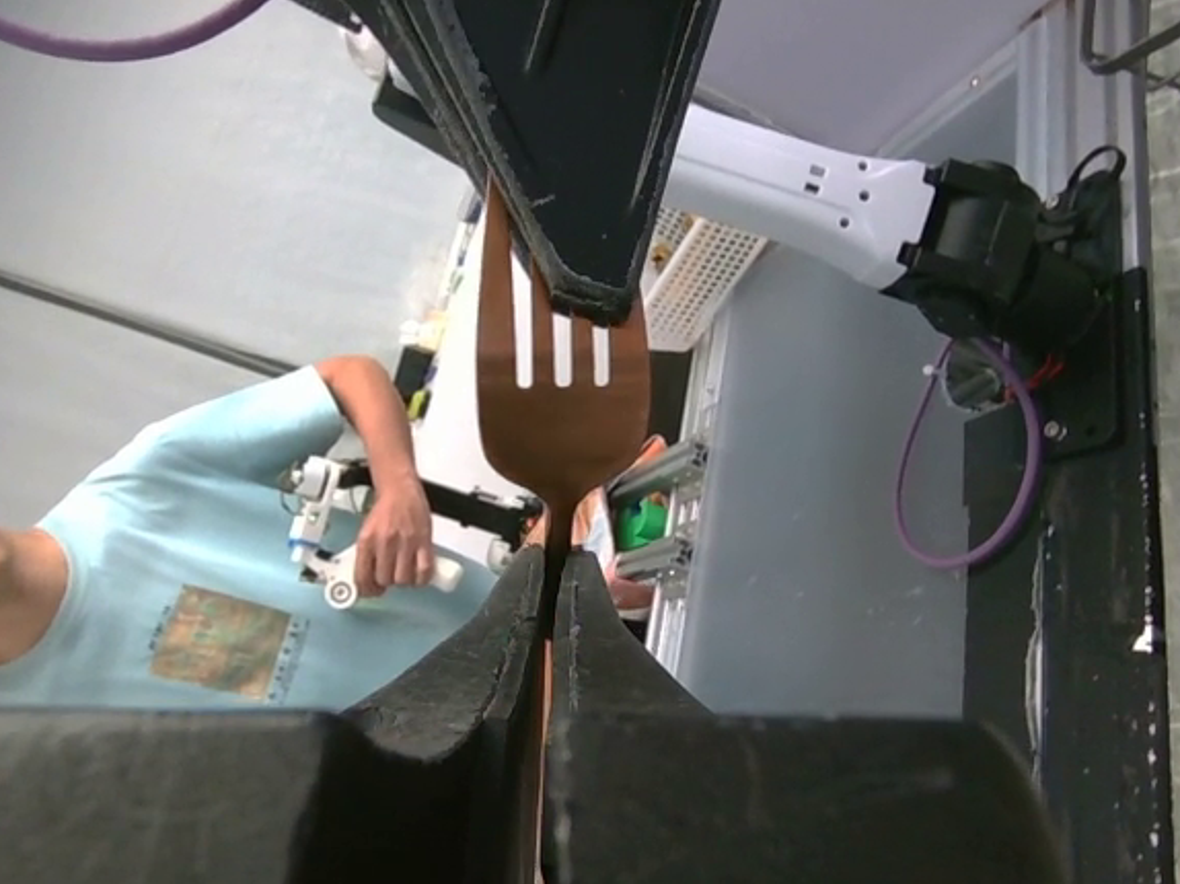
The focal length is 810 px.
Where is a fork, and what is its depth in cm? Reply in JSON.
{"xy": [558, 438], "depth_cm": 13.1}
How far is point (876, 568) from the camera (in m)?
0.627
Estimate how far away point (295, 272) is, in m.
2.737
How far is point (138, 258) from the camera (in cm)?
260.9
